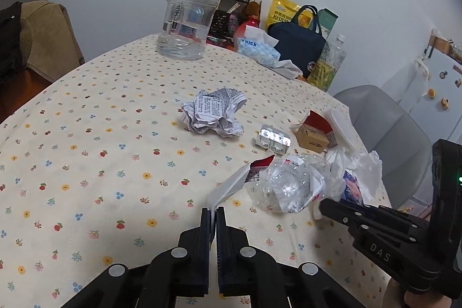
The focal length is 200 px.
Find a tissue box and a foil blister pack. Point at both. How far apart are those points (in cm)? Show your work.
Tissue box: at (253, 47), depth ≈ 53.3 cm
Foil blister pack: at (272, 142), depth ≈ 24.3 cm
Offset across the image ≈ 33.5 cm
Depth offset = 53.3 - 24.3 = 29.0 cm
Total distance = √(offset across the image² + depth offset²) = √(33.5² + 29.0²) = 44.3 cm
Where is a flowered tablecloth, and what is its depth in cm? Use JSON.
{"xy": [80, 166], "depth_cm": 16.4}
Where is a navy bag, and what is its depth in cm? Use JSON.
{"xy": [299, 42], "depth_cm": 57.8}
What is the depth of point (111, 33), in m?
0.931
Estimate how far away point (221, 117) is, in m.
0.220
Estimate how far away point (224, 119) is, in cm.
22.0
